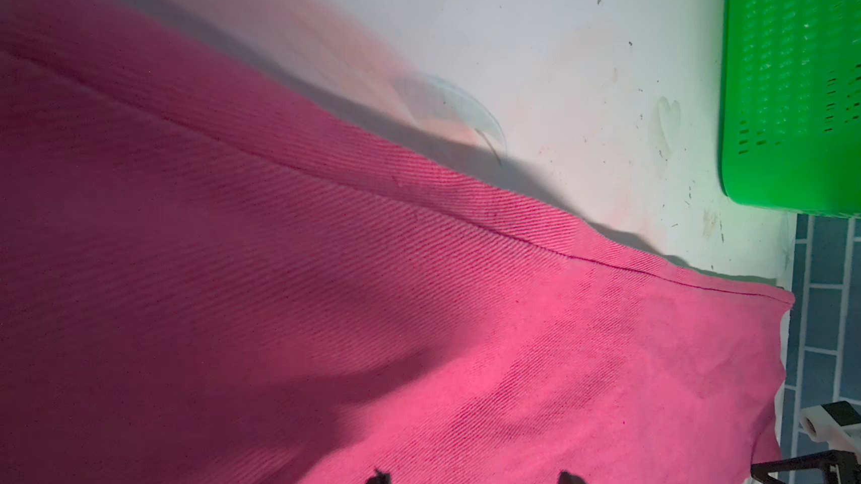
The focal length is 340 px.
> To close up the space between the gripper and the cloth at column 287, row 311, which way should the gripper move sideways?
left
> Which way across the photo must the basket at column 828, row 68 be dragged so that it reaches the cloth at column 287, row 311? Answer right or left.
left
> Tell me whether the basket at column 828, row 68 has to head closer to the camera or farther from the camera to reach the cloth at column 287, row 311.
closer
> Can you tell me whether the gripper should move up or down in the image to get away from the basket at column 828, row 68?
down
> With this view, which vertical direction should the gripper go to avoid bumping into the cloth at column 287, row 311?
down
